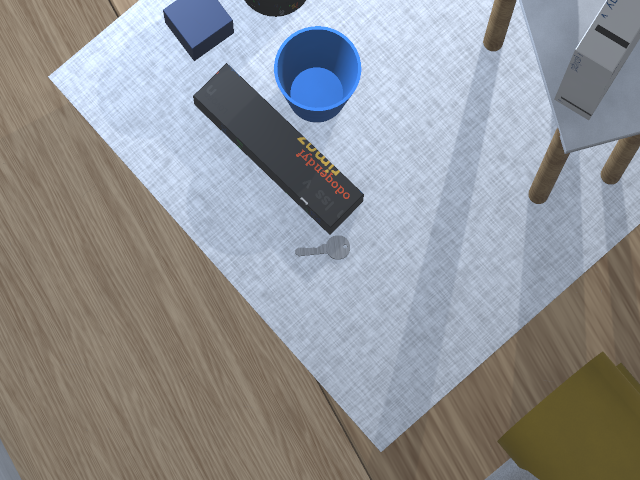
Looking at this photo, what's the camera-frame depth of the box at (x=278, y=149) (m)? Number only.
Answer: 2.40
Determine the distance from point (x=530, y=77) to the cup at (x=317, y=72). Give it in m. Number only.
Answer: 0.21
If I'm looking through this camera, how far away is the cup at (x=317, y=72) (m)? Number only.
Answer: 2.45
